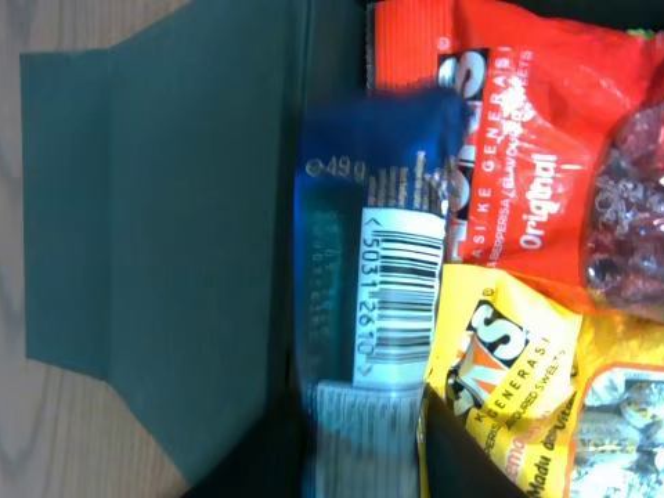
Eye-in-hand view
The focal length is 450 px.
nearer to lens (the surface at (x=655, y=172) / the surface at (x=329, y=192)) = surface at (x=329, y=192)
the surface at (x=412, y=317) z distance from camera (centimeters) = 7.9
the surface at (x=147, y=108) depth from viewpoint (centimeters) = 22.3
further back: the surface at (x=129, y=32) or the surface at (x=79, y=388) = surface at (x=79, y=388)
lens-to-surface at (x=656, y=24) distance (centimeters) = 12.4
